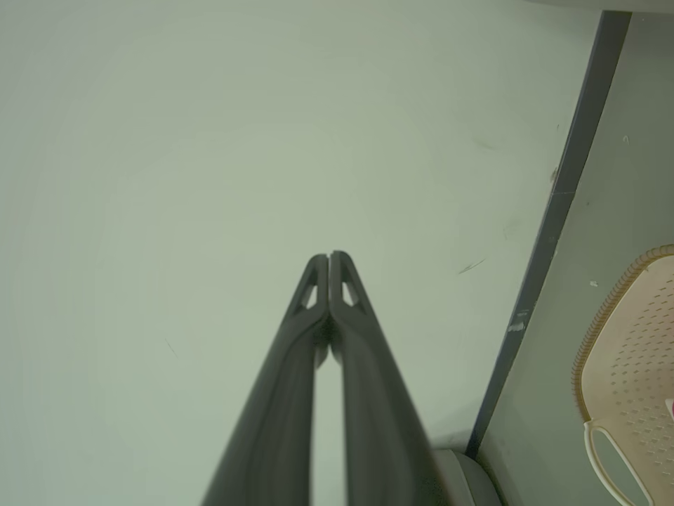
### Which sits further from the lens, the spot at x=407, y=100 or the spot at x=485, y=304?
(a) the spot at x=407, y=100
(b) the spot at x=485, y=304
b

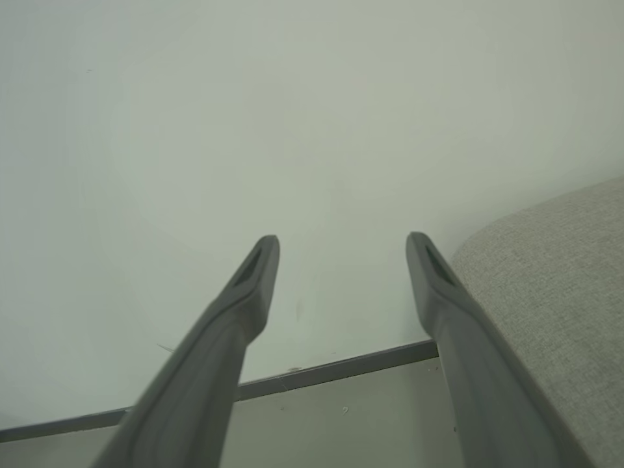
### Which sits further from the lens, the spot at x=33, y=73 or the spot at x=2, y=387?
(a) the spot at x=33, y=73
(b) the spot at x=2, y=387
b

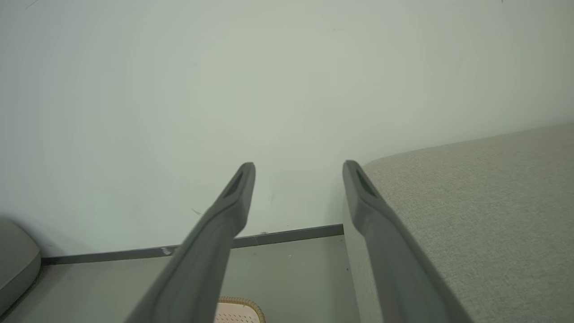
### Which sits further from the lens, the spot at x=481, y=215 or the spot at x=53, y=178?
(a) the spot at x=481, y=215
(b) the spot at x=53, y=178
b

